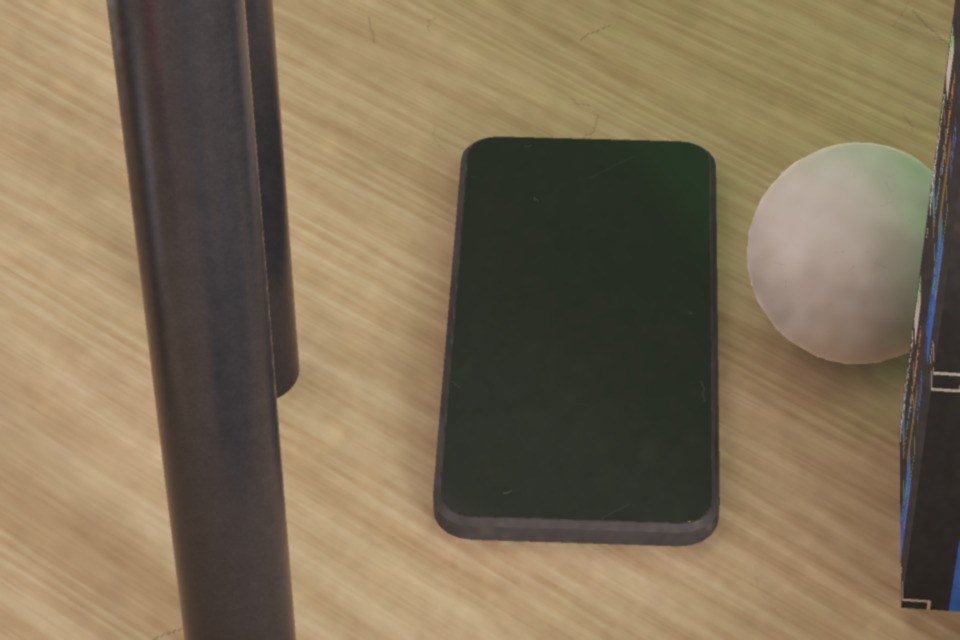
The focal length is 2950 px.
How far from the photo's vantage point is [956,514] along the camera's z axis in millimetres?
684

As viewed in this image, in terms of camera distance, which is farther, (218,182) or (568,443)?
(568,443)

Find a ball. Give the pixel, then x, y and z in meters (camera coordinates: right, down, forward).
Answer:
(843, 251), at (0.090, -0.017, 0.730)

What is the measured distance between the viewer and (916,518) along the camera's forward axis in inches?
27.02

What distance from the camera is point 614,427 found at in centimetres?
74.2

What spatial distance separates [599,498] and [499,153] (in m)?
0.132

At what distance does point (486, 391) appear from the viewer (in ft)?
2.466

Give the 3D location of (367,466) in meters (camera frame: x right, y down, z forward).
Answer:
(-0.028, 0.037, 0.745)

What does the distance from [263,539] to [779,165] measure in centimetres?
25.9

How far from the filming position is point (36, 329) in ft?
2.563

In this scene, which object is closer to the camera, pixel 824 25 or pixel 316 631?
pixel 316 631

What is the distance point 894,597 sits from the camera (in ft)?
2.336

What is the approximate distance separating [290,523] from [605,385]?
0.089 meters

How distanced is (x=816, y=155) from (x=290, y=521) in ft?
0.532

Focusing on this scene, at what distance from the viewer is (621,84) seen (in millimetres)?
852

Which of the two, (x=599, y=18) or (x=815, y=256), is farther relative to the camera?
(x=599, y=18)

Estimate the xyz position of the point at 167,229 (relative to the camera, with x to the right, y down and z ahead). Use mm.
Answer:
(-59, -17, 556)

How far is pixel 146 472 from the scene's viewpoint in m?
0.744
